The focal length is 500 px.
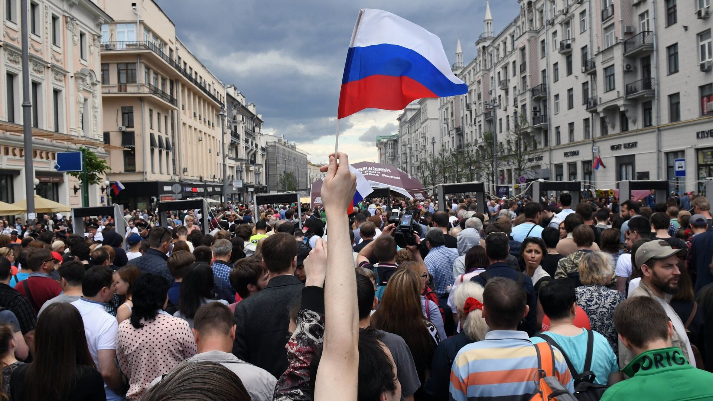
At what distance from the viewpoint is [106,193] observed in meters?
31.9

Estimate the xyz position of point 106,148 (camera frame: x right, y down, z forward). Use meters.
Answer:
(-15.94, -3.30, 31.98)

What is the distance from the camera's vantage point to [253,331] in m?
3.61

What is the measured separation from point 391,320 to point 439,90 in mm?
1837

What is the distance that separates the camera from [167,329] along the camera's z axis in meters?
3.61

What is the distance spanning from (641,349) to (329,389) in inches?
81.2

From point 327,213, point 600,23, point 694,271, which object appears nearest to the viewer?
point 327,213

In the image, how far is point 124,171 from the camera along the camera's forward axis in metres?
44.6

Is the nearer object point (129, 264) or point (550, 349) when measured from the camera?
point (550, 349)

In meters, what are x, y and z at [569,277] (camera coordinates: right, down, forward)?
(2.16, 0.78, 5.10)

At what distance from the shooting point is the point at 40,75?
83.7 feet

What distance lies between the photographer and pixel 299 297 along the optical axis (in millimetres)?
3096

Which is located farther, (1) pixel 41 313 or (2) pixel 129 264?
(2) pixel 129 264

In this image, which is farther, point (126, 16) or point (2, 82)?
point (126, 16)

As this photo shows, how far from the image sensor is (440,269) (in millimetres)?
6328

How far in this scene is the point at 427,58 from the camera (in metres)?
3.89

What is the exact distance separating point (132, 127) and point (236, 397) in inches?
1885

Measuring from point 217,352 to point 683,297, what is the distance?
3546 millimetres

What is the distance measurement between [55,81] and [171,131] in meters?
24.6

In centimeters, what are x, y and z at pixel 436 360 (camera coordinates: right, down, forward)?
(57, 113, 356)

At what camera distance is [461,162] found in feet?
182

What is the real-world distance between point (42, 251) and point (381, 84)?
4583 mm

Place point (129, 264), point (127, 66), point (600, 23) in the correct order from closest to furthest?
point (129, 264)
point (600, 23)
point (127, 66)
